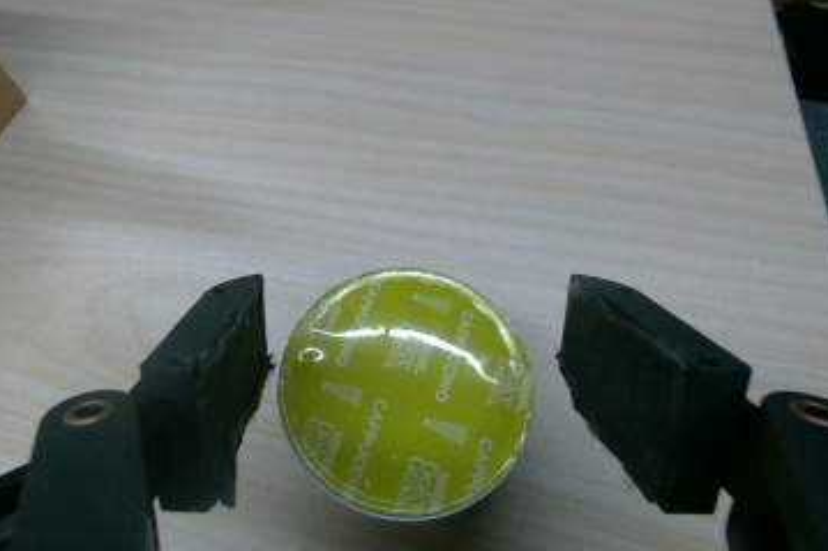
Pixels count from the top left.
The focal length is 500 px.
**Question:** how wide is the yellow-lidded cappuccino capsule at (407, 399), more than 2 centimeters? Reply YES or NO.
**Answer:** YES

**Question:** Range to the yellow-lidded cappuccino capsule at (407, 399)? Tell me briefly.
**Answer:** Approximately 10.0 centimeters.

